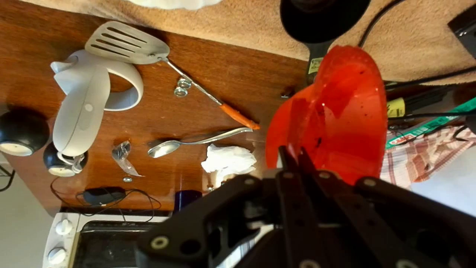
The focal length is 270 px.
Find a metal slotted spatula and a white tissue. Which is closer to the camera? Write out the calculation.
Metal slotted spatula: at (119, 43), depth: about 29.3 cm
White tissue: at (232, 160), depth: about 59.1 cm
Compare the depths: 29.3 < 59.1
Closer to the camera: metal slotted spatula
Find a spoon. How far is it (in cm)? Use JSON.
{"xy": [162, 149], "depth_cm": 53.6}
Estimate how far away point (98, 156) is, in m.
0.59
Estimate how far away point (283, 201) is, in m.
0.10
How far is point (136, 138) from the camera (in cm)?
53.2
